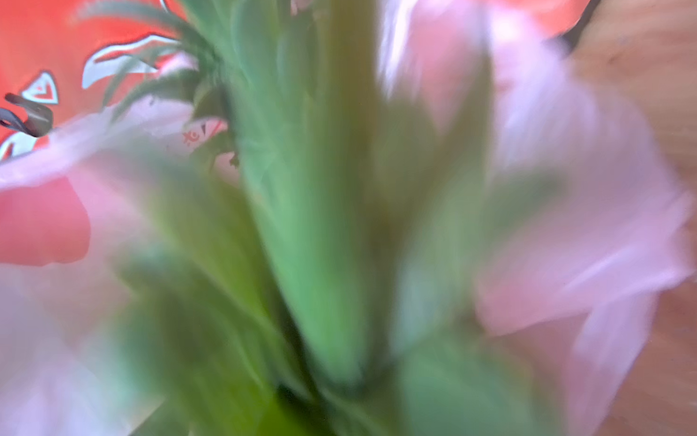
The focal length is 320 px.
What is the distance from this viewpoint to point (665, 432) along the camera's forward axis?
15.5 cm

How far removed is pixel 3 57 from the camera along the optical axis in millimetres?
350

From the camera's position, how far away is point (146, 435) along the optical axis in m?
0.072

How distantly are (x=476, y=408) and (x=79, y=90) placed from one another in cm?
55.4

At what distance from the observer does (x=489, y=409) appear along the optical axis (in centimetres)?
11.8

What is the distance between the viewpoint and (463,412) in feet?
0.361

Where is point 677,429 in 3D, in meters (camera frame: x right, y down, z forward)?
(0.147, 0.089, 0.154)

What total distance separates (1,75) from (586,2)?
633mm

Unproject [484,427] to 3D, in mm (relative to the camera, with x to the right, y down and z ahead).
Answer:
(35, 52, 86)

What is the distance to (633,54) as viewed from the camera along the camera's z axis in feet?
0.944

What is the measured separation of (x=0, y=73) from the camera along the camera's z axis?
0.350 m

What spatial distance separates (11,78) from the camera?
0.357m

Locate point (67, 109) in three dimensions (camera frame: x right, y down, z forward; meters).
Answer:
(-0.383, -0.138, 0.398)

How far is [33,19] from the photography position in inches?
14.26
